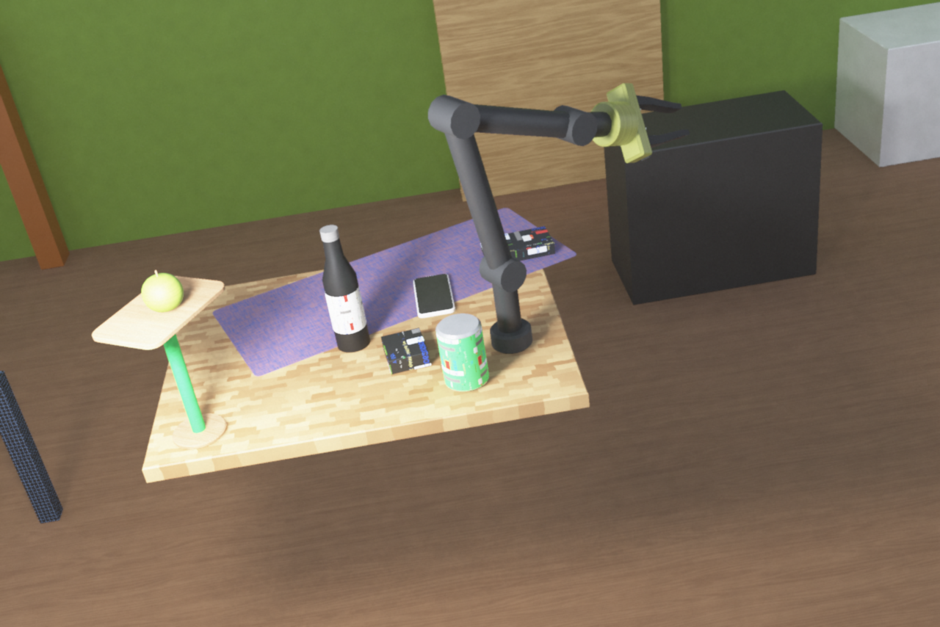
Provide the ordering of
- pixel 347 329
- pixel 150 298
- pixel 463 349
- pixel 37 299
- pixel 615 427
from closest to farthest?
pixel 150 298 → pixel 463 349 → pixel 347 329 → pixel 615 427 → pixel 37 299

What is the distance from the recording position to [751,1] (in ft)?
14.397

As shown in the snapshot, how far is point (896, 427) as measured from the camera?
115.99 inches

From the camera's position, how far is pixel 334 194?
464.4 centimetres

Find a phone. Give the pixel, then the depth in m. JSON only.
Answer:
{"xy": [433, 296], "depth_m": 2.009}

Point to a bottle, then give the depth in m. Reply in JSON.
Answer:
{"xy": [343, 295], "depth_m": 1.832}

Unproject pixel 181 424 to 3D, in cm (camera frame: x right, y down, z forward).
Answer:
(-47.5, 18.3, 175.6)

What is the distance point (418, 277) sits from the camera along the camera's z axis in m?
2.078

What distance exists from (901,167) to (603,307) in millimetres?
1526

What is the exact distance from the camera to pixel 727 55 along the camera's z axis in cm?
449.4

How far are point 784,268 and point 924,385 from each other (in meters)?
0.713

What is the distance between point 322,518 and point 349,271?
129.0 cm

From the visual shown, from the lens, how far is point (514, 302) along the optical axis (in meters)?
1.788

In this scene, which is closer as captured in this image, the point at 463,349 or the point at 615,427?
the point at 463,349

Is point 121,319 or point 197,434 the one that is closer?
point 121,319

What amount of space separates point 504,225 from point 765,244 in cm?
164.5

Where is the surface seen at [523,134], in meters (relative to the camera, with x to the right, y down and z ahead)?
(0.084, -0.281, 1.675)

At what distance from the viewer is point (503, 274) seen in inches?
68.43

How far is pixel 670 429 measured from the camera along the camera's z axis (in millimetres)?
3068
